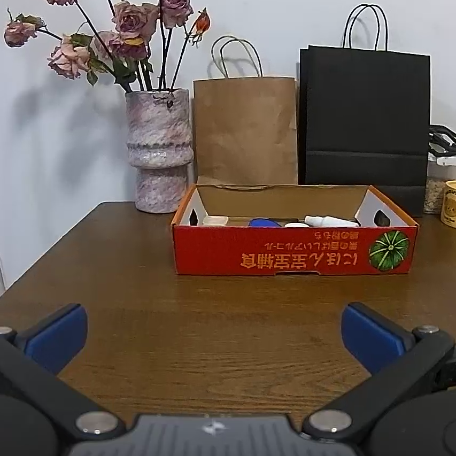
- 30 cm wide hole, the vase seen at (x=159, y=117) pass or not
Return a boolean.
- true
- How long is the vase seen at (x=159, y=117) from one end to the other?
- 23.6 cm
